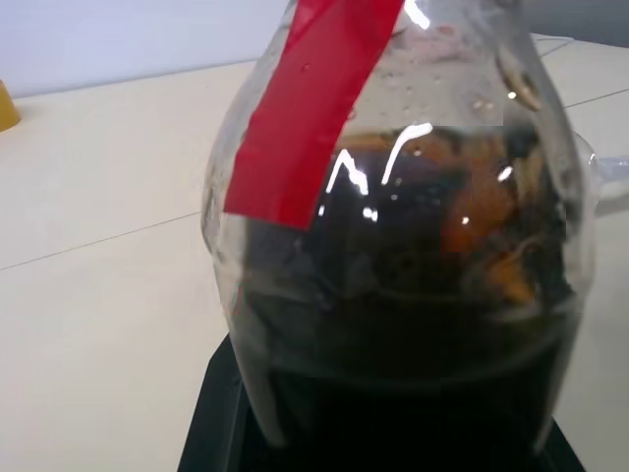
**What's the distance to the surface at (15, 363) from the camera position? In inches, please. Answer in JSON.**
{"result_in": 6.7}

**Say the depth of the surface at (132, 210). In inches, please. Answer in JSON.**
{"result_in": 10.6}

**Compute the depth of the surface at (584, 279) in camera coordinates. In inches, please. Answer in JSON.**
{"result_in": 5.6}

**how much behind the surface at (233, 392) is the surface at (130, 251)
In inches, please. Answer in JSON.**
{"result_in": 6.7}

**Camera-to-surface at (228, 365) range? In inches, please. Answer in JSON.**
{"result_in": 2.6}

**Would you say the surface at (607, 259) sits under 3 inches away from the camera? Answer in JSON.**
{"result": false}

**How far does the surface at (607, 259) sit from the surface at (584, 279)? In inches, please. Answer in JSON.**
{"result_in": 2.6}

